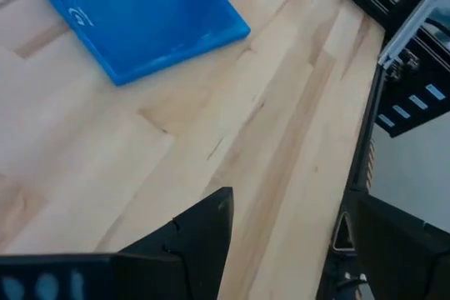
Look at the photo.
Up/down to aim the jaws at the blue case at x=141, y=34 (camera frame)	up
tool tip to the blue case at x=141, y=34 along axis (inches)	8.4
